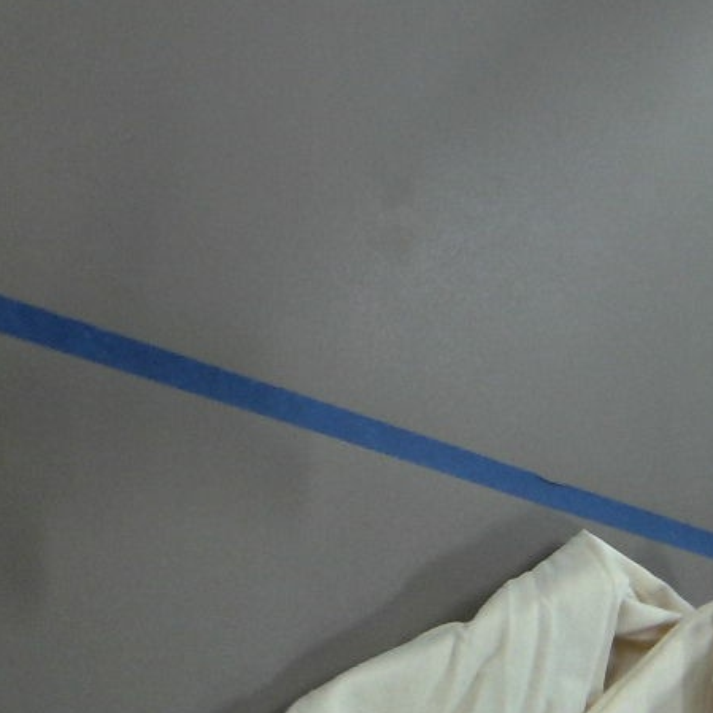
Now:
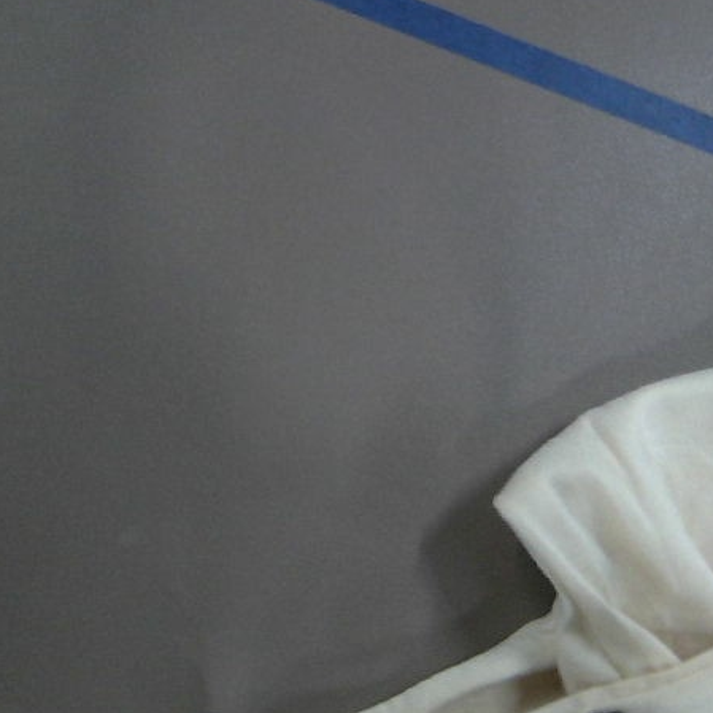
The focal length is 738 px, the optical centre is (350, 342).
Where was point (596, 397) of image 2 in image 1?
[300, 684]
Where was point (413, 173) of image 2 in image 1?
[149, 500]
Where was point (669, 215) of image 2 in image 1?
[364, 515]
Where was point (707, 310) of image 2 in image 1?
[391, 594]
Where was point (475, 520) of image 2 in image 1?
out of view
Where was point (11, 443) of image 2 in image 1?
out of view
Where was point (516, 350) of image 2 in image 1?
[235, 651]
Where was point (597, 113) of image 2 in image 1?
[309, 432]
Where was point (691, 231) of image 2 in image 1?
[381, 527]
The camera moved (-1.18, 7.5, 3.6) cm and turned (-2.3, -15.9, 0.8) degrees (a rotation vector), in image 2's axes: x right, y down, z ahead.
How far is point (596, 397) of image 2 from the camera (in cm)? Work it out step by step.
Same point in image 1: (300, 684)
Lens distortion: small
With the camera's turn undone = (300, 684) rotated by (2.3, 15.9, -0.8) degrees = (511, 654)
Parallax in y = 654 - 397 = 257 px
Pixels from centre = 654 - 342 = 312 px
Depth = (focal length * move down - pixels from centre * move ahead) / parallax = (738 * 7.5 - 312 * 3.6) / 257 = (5535 - 1123.2) / 257 = 4411.8 / 257 = 17.2 cm
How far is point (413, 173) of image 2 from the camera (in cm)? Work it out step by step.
Same point in image 1: (149, 500)
Lens distortion: small
With the camera's turn undone = (149, 500) rotated by (2.3, 15.9, -0.8) degrees = (361, 465)
Parallax in y = 465 - 173 = 292 px
Pixels from centre = 465 - 342 = 123 px
Depth = (focal length * move down - pixels from centre * move ahead) / parallax = (738 * 7.5 - 123 * 3.6) / 292 = (5535 - 442.8) / 292 = 5092.2 / 292 = 17.4 cm
